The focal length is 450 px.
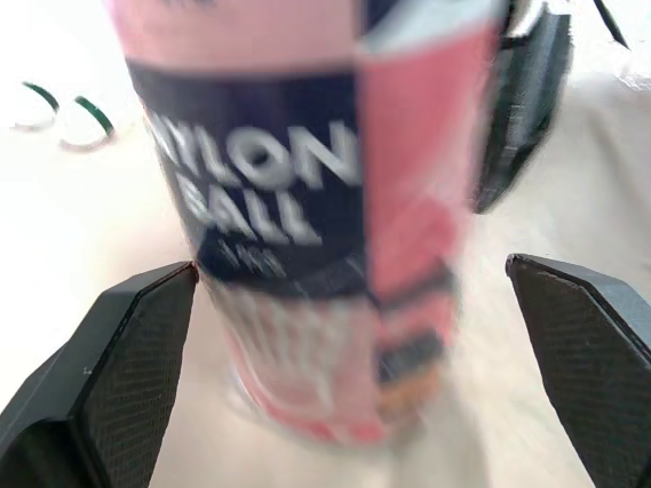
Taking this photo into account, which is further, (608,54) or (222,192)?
(608,54)

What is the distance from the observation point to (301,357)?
0.302ft

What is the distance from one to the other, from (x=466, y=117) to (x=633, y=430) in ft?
0.169

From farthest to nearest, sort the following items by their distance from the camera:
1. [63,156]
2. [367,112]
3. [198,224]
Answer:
1. [63,156]
2. [198,224]
3. [367,112]

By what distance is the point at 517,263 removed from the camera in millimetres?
98

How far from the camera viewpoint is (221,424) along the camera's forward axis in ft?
0.374

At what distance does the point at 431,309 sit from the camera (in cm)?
9.2

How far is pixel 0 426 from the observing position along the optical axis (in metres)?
0.056

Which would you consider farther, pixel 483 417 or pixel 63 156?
pixel 63 156

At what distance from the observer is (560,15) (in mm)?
132

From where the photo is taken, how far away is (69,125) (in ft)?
0.782

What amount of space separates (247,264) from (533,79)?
95 millimetres

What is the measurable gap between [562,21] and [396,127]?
0.347 ft

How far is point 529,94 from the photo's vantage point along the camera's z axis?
0.389ft

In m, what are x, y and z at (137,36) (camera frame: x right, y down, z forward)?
(-0.027, -0.030, 0.063)

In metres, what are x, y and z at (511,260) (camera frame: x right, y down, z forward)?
(0.042, 0.004, 0.101)

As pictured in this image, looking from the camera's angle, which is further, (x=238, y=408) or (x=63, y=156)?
(x=63, y=156)

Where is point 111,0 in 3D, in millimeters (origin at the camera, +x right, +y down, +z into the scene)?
(-31, -35, 63)

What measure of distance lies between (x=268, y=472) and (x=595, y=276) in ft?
0.268

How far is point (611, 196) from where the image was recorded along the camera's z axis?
16.5 cm

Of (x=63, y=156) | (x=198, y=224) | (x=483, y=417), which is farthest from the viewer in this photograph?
(x=63, y=156)

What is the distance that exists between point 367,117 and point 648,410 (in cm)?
5.5

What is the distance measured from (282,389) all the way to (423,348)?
3.4 cm
